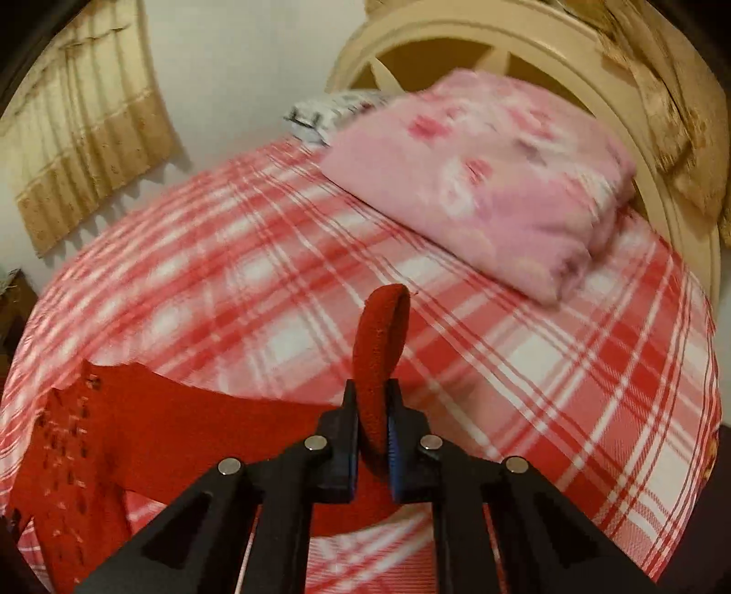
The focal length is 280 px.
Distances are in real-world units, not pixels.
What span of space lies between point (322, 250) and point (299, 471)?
0.34 m

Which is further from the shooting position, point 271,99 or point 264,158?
point 271,99

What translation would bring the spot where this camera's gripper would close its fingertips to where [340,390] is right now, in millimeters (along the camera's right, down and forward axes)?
(-24, 26, 96)

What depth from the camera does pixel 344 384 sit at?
22.9 cm

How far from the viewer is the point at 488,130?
0.31 m

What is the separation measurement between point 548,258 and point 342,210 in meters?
0.33

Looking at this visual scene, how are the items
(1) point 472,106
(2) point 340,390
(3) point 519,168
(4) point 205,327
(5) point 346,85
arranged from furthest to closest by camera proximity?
(5) point 346,85
(1) point 472,106
(4) point 205,327
(3) point 519,168
(2) point 340,390

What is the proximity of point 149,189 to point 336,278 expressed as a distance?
207.2cm

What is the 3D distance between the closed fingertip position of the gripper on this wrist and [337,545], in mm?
113

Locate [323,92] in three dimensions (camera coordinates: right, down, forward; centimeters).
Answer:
(-27.0, -133.5, 127.2)

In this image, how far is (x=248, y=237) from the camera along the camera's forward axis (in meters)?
0.44

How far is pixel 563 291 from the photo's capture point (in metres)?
0.24

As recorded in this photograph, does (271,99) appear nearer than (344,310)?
No

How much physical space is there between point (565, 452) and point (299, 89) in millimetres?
2260

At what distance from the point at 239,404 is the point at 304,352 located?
8.2cm

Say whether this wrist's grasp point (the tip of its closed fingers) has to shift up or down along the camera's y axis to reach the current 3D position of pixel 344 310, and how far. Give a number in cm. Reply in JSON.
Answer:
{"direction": "up", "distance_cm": 4.1}

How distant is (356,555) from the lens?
0.13 meters

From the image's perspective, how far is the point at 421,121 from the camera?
38.8cm

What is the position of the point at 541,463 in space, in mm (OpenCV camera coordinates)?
(117, 100, 144)

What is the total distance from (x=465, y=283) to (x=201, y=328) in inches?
12.61

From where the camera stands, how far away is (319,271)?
34.4 cm

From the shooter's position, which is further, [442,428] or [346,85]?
[346,85]

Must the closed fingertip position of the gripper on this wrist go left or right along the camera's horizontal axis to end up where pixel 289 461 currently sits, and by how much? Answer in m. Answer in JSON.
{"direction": "left", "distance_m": 0.022}

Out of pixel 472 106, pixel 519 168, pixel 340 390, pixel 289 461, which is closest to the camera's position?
pixel 289 461

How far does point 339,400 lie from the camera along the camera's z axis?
0.721ft

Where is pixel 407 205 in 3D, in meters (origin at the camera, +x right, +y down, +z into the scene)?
(0.052, -0.146, 0.352)

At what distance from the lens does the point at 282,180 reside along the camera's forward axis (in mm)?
598
